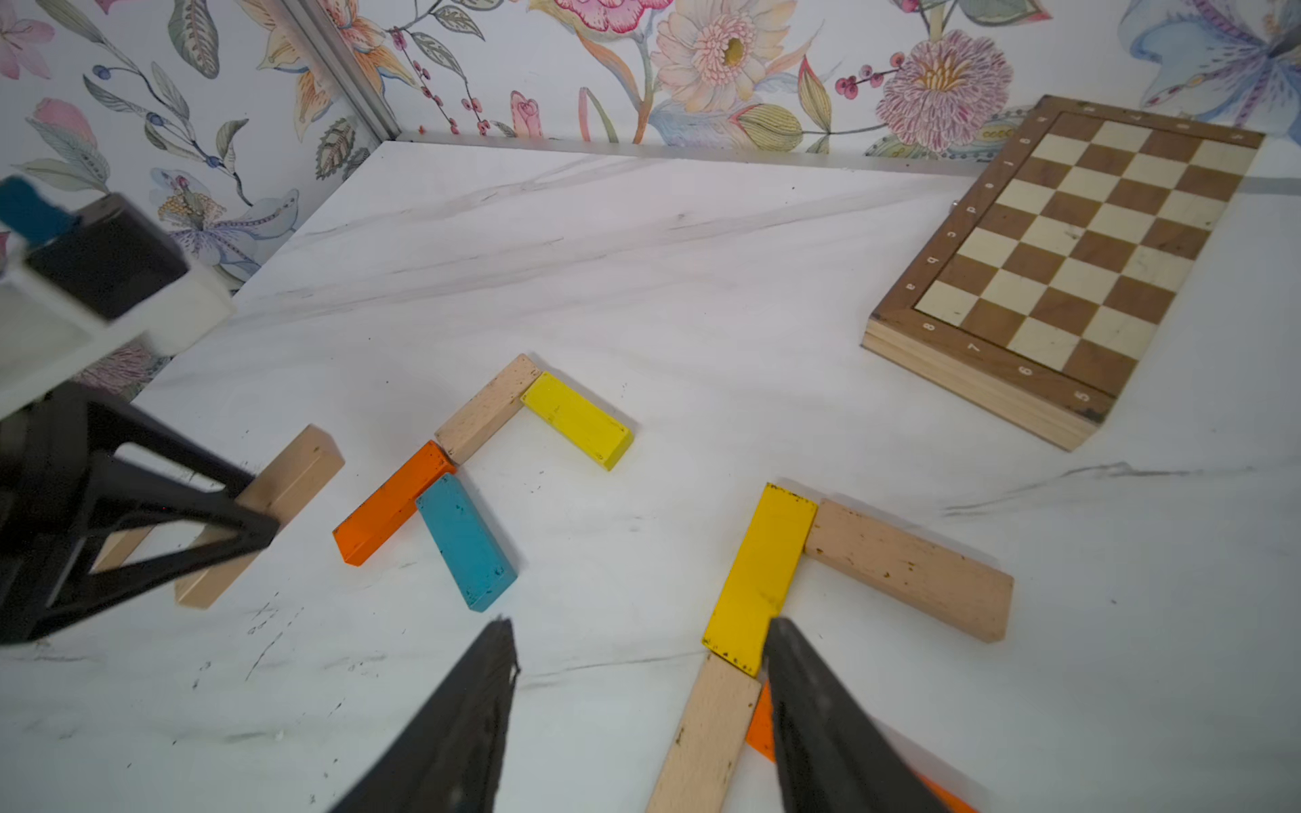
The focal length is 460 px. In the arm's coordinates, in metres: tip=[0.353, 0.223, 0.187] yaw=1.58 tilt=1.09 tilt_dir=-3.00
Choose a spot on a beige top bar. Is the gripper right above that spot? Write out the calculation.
Beige top bar: at (908, 566)
Spot straight below the gripper: (715, 695)
Offset right in the image ≈ 0.101 m
Offset up in the image ≈ 0.050 m
Image right, in the arm's axes = (cos(yaw), sin(yaw)) = (cos(1.58), sin(1.58)) = (-0.009, 1.000)
Image up, in the arm's axes = (-sin(yaw), cos(yaw)) = (-1.000, -0.009)
Move = offset right * image right + offset up * image up = 0.101 * (-0.009, 1.000) + 0.050 * (-1.000, -0.009) = (-0.051, 0.101) m
New position = tip + move = (0.353, 0.223) + (-0.051, 0.101) = (0.302, 0.324) m
Distance to move = sqrt((-0.051)^2 + 0.101^2) = 0.113 m
Lined up (within 0.02 m)? 0.113 >= 0.02, so no
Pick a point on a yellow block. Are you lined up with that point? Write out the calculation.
Yellow block: at (763, 562)
Spot straight below the gripper: (715, 695)
Offset right in the image ≈ 0.032 m
Offset up in the image ≈ 0.057 m
Image right, in the arm's axes = (cos(yaw), sin(yaw)) = (cos(1.58), sin(1.58)) = (-0.009, 1.000)
Image up, in the arm's axes = (-sin(yaw), cos(yaw)) = (-1.000, -0.009)
Move = offset right * image right + offset up * image up = 0.032 * (-0.009, 1.000) + 0.057 * (-1.000, -0.009) = (-0.057, 0.031) m
New position = tip + move = (0.353, 0.223) + (-0.057, 0.031) = (0.296, 0.254) m
Distance to move = sqrt((-0.057)^2 + 0.031^2) = 0.065 m
Lined up (within 0.02 m)? 0.065 >= 0.02, so no
